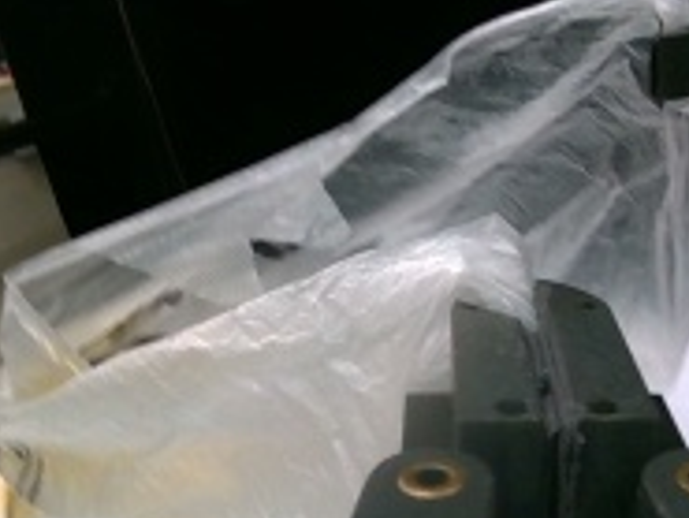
The distance between the camera and the spot at (202, 154) comes out to 173.8 cm.
The spot at (325, 109) has a depth from the camera of 163.0 cm.
The spot at (210, 154) sits 175.8 cm from the camera.
The real-world distance between the spot at (504, 389) and the spot at (407, 475) is approximately 1.8 cm.
From the spot at (325, 109) to the spot at (467, 370) it is 157.1 cm.
As the crow flies, the spot at (210, 154) to the spot at (202, 154) is 2.3 cm.
Along the camera's viewing axis, the spot at (407, 475) is 7.2 cm out.
From where the picture was taken, the spot at (616, 355) is about 8.9 cm away.
